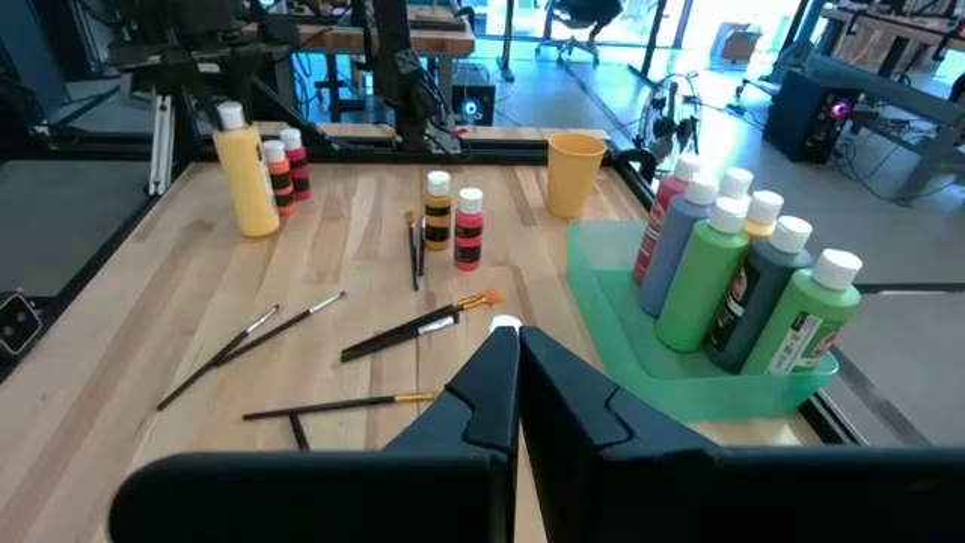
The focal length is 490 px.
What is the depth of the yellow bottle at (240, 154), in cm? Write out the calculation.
Actual size ≈ 16.5 cm
Opposite edges: (227, 101), (261, 236)
Size in pixels = √((261 − 227)² + (236 − 101)²) = 139 px
Depth = focal length × actual size / size in pixels = 490 × 16.5 / 139 = 58.2 cm
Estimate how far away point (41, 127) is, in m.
0.759
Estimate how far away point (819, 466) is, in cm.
3.4
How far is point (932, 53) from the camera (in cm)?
299.8
